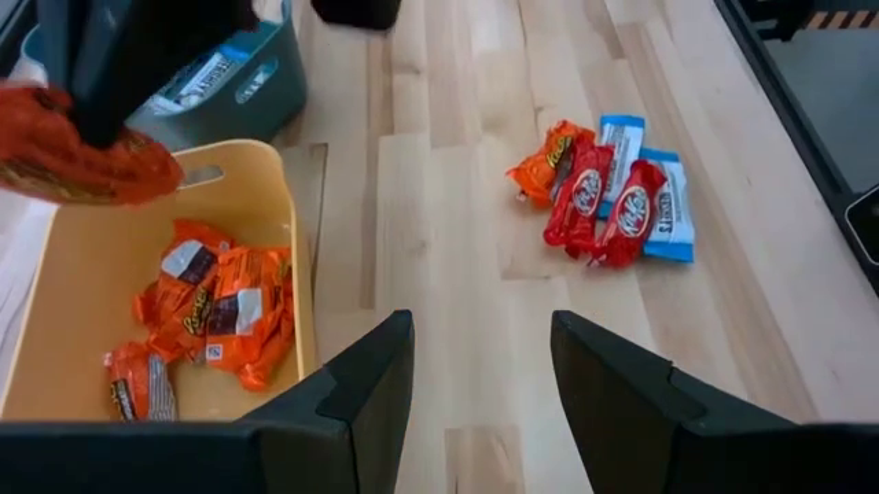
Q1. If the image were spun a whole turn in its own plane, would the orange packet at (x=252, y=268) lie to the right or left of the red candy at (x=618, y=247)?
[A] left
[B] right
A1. A

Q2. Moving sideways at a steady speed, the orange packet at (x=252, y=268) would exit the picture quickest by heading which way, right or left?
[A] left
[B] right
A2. A

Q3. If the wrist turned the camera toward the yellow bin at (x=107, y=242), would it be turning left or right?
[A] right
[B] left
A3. B

